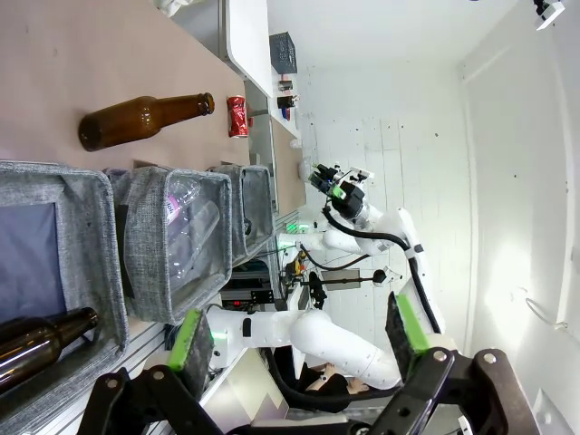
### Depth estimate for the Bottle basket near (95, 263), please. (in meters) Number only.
0.355

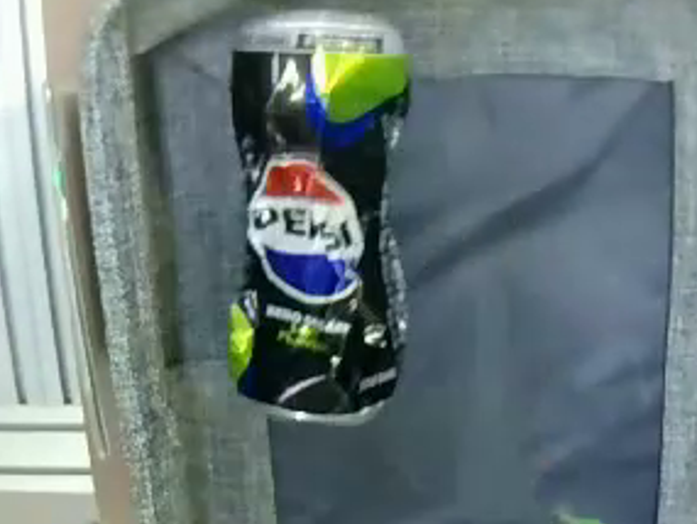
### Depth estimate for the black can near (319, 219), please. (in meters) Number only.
0.272

